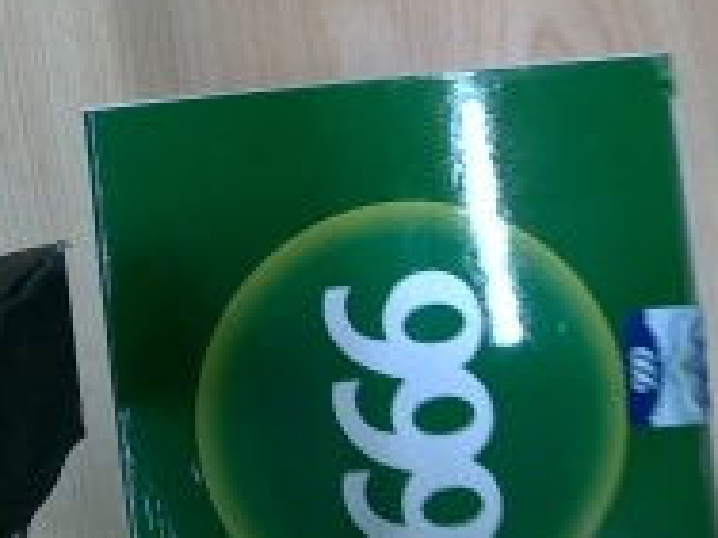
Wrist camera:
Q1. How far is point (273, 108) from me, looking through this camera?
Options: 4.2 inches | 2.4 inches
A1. 4.2 inches

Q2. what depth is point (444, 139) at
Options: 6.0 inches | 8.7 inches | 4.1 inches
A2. 4.1 inches

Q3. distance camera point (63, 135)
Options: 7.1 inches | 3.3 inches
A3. 7.1 inches

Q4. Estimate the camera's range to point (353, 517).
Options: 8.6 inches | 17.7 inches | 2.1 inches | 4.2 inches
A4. 4.2 inches

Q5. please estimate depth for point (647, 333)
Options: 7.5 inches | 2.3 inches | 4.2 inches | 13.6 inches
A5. 4.2 inches

